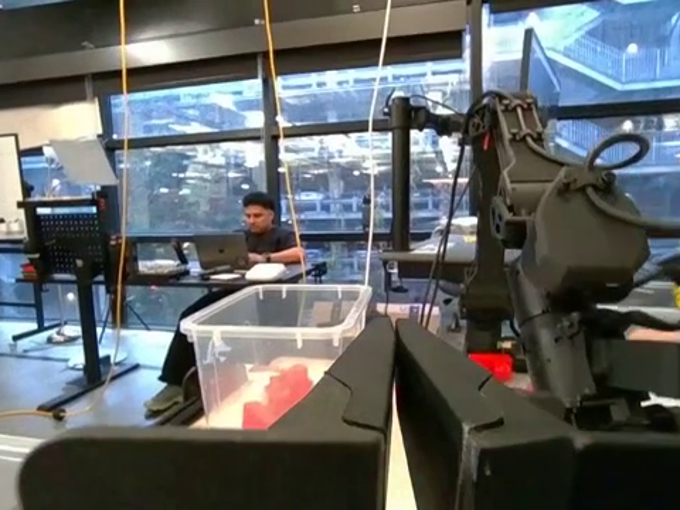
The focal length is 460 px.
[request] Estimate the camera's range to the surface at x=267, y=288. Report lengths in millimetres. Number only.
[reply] 692
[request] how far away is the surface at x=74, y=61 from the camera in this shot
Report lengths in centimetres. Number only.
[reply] 338.5
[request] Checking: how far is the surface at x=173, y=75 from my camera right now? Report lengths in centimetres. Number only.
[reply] 339.0
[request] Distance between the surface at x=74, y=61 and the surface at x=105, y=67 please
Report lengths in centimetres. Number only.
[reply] 25.5
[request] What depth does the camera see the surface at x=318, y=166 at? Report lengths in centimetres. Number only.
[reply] 333.6
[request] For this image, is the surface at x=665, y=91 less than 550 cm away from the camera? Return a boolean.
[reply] True
